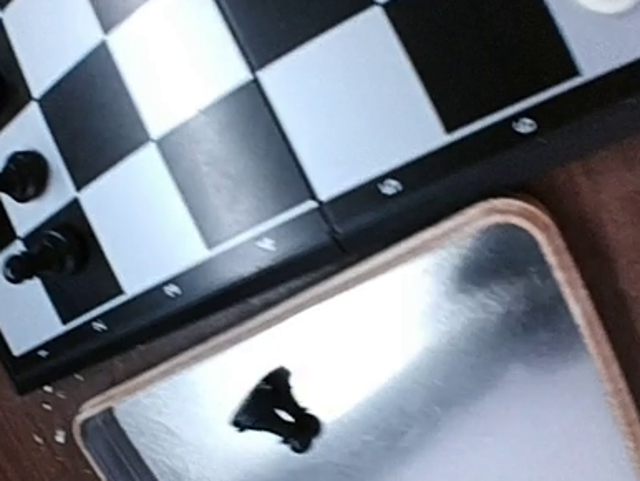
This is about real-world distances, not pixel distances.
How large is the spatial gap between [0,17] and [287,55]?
0.10 metres

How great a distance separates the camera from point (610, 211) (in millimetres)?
121

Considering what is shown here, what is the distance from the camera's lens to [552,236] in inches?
4.50

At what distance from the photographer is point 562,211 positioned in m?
0.12

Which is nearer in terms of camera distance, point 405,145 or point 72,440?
point 405,145

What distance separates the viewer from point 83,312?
0.16 metres

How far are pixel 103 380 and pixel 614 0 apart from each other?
19.0 centimetres

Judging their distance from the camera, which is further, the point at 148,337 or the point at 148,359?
the point at 148,359

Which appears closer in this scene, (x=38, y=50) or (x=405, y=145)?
(x=405, y=145)

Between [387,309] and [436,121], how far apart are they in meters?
0.05

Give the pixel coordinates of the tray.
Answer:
(491, 423)

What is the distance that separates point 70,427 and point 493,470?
0.16 meters

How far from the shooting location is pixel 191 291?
0.14 meters

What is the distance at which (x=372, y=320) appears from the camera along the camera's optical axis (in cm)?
14.6

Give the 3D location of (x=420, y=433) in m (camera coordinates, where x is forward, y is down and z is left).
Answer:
(0.150, 0.054, -0.028)

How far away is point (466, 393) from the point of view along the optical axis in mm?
142

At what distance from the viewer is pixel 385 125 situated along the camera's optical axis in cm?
11.8

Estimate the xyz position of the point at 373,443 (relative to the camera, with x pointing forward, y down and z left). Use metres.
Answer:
(0.155, 0.058, -0.016)
